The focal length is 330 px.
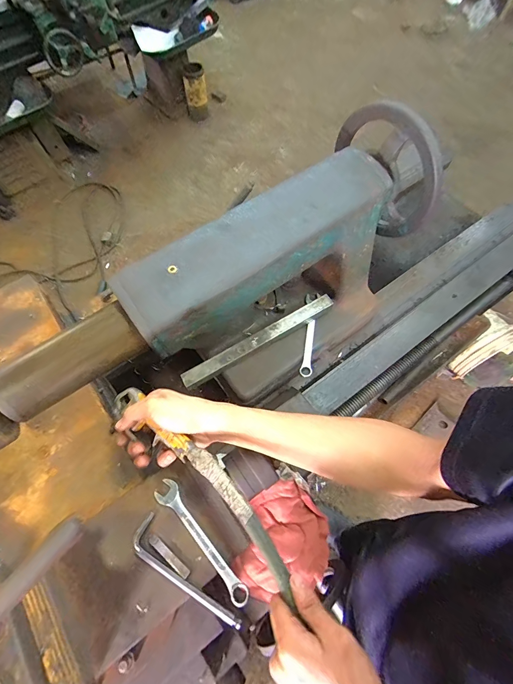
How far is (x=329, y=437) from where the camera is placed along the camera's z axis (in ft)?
1.23

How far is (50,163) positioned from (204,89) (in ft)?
3.32

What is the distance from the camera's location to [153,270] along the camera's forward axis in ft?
1.36

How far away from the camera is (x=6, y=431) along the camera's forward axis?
405mm

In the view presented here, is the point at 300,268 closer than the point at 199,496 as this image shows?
No

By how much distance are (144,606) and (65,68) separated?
2.11 metres

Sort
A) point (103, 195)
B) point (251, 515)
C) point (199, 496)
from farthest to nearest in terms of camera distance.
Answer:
point (103, 195) → point (199, 496) → point (251, 515)

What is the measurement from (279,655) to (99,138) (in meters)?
2.47

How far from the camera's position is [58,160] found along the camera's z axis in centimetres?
192.2

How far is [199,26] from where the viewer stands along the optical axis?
1843 mm

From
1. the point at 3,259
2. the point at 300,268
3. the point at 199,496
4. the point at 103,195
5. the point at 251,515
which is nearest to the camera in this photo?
the point at 251,515

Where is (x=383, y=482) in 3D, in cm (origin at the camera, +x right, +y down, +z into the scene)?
(14.1, 15.6, 36.6)

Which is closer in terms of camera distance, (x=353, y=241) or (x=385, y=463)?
(x=385, y=463)

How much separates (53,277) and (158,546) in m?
1.72

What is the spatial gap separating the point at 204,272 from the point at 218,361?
0.18 meters

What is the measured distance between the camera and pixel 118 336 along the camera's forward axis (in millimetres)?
420

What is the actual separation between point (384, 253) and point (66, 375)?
792 millimetres

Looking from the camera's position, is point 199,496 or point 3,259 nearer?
point 199,496

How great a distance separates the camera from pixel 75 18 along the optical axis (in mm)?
1457

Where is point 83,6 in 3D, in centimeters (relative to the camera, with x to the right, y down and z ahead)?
(-74.2, -143.5, 141.0)

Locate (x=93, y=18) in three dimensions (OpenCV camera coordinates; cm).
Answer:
(-74.7, -147.7, 150.7)

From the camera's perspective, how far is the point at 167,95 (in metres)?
2.09

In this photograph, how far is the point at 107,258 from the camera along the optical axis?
1.77m
